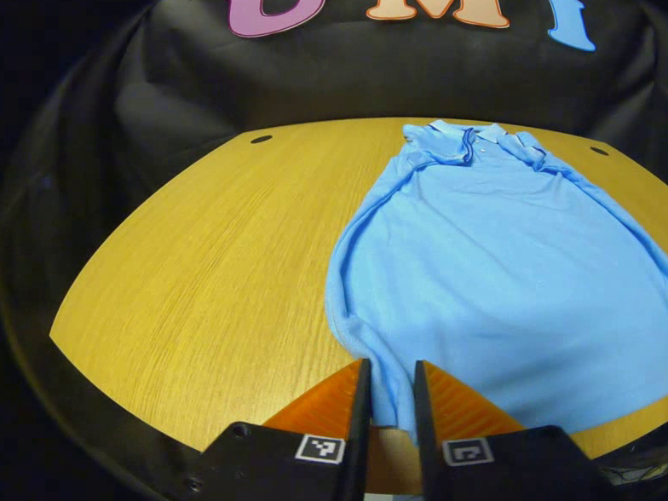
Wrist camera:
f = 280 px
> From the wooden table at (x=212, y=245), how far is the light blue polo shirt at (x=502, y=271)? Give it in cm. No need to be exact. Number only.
28
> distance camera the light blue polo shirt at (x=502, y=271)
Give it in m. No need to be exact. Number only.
0.18
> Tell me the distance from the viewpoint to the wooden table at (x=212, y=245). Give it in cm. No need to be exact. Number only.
27
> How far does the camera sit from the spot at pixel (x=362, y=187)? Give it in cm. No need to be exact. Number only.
31
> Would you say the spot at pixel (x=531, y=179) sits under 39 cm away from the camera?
yes
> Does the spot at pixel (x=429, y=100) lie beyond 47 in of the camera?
no
